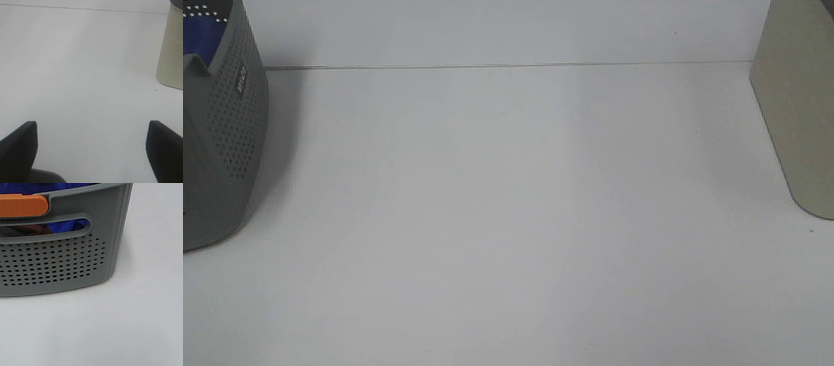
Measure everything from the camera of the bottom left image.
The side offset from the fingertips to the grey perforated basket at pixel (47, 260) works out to 4 centimetres to the left.
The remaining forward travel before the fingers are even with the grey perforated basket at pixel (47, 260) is 26 centimetres.
